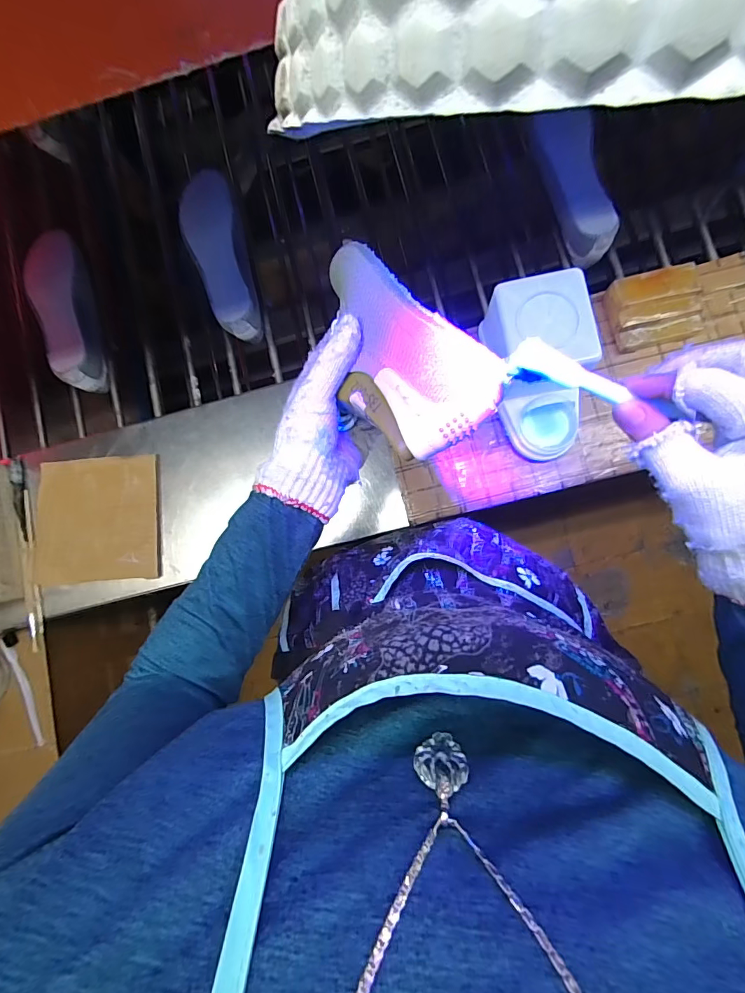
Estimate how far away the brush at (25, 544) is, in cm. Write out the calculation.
Edges: (16, 459), (40, 647)
Physical size across the view ~ 26.6 cm
Apparent size = sqrt((40 - 16)**2 + (647 - 459)**2) = 190 px
Focal length ~ 440 px
Distance = focal length * physical size / apparent size = 440 * 26.6 / 190 = 61.6 cm
